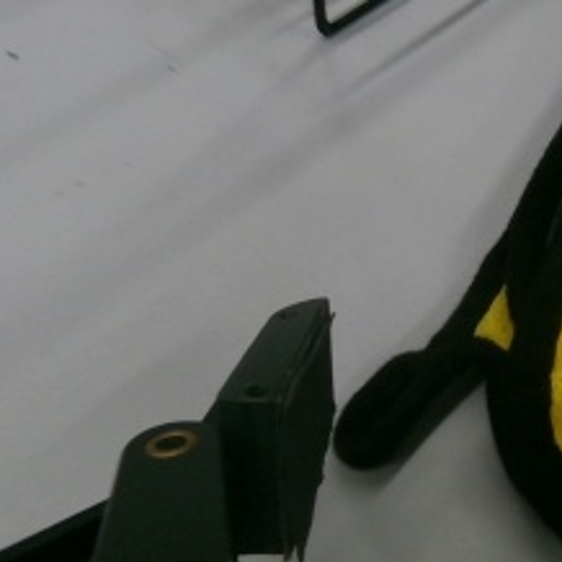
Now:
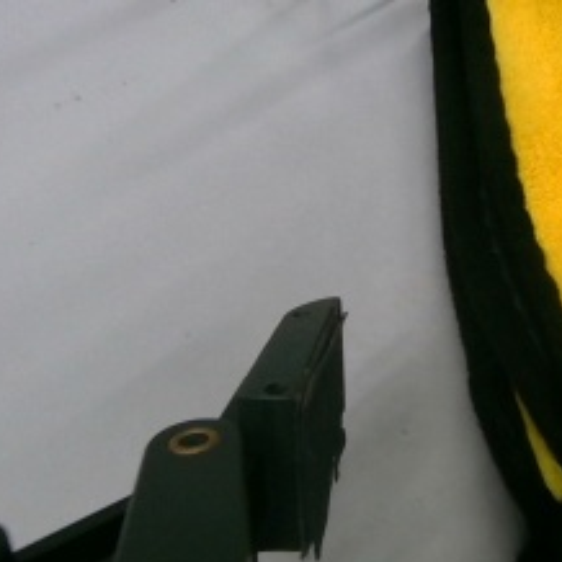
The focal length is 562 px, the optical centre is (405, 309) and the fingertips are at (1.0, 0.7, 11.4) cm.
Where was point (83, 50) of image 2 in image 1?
[81, 130]
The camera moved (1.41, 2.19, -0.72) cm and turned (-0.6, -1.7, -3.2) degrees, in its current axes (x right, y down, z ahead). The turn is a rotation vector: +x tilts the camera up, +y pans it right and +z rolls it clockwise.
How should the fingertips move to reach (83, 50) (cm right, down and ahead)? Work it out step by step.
Same point in image 1: (81, 130)
Lens distortion: small
With the camera's turn undone = (81, 130) rotated by (0.6, 1.7, 3.2) degrees = (112, 109)
Shift in y = 109 - 50 = 59 px
Pixels from centre = 109 - 309 = -200 px
Depth = (focal length · move down - pixels from centre · move ahead) / shift = (562 · 2.19 - (-200) · (-0.72)) / 59 = (1230.78 - 144) / 59 = 1086.78 / 59 = 18.4 cm
Right of the camera ≈ -10.6 cm
Down from the camera ≈ -8.7 cm
Offset = (right, down, depth) - fingertips = (-10.6, -8.7, 18.4) - (1.0, 0.7, 11.4) = (-11.6, -9.4, 7.0) cm
Would closing now pinch that exact spot? no
